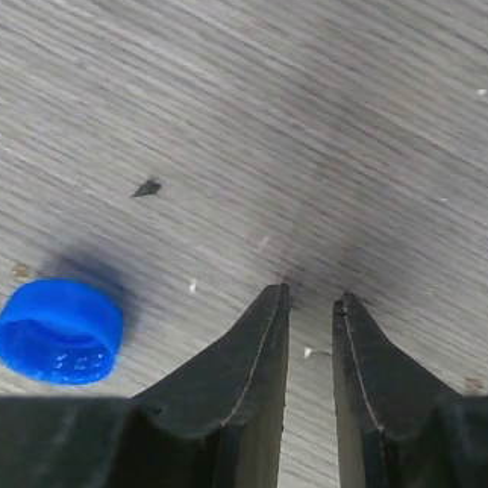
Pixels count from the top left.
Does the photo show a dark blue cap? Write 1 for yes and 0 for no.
1

